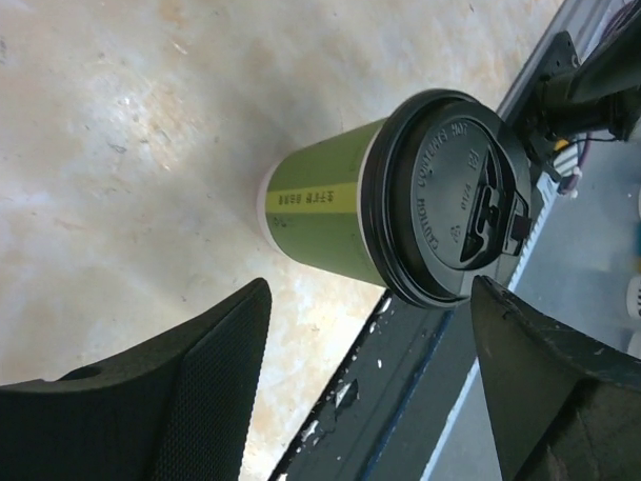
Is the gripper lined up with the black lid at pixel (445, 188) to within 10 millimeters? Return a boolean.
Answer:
False
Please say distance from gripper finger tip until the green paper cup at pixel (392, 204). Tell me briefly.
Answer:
roughly 32 millimeters
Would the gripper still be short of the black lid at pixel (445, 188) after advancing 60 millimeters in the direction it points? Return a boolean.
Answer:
False
